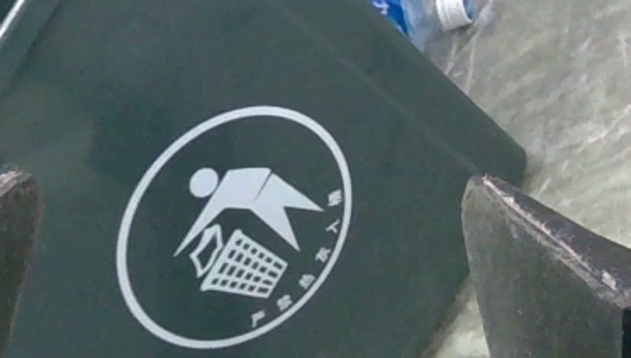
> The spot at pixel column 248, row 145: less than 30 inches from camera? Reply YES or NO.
YES
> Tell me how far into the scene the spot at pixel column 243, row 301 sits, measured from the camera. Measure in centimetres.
roughly 38.9 centimetres
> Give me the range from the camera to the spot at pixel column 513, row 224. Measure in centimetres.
roughly 12.1 centimetres
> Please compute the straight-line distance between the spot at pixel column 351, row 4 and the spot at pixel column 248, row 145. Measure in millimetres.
roughly 89 millimetres
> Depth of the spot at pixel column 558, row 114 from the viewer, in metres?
roughly 0.508 metres
